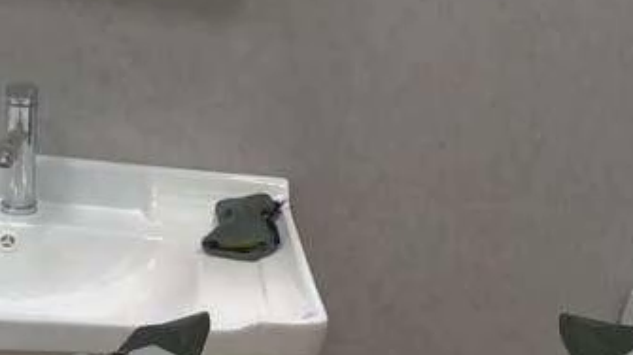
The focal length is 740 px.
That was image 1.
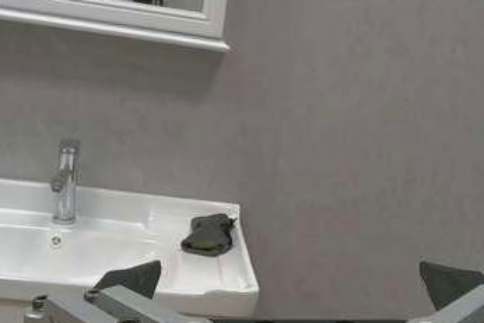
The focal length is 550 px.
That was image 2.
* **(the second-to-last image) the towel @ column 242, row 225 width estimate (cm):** 9.1
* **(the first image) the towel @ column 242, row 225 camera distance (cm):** 98.5
